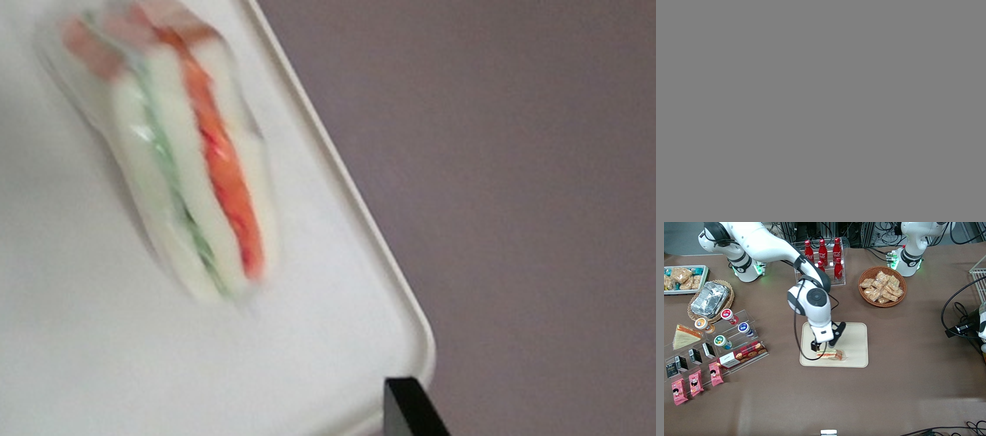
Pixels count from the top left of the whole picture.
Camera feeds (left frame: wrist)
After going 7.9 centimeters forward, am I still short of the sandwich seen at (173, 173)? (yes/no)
yes

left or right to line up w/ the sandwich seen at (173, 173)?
left

